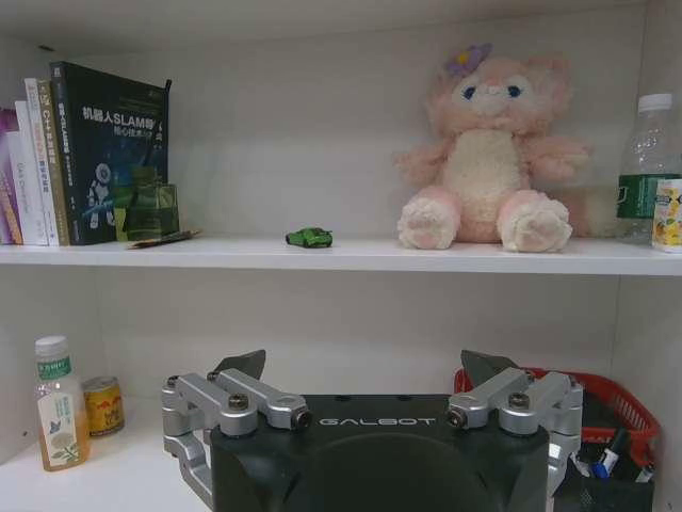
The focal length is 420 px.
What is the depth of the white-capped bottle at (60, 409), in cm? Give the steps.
Actual span ≈ 20.6 cm
Edges: (51, 336), (68, 466)
Span in the image = √((68 - 51)² + (466 - 336)²) = 131 px
Distance from the camera = focal length · actual span / span in the image = 420 · 20.6 / 131 = 66.0 cm
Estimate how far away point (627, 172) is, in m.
0.515
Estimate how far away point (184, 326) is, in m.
0.825
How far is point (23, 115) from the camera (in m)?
0.601
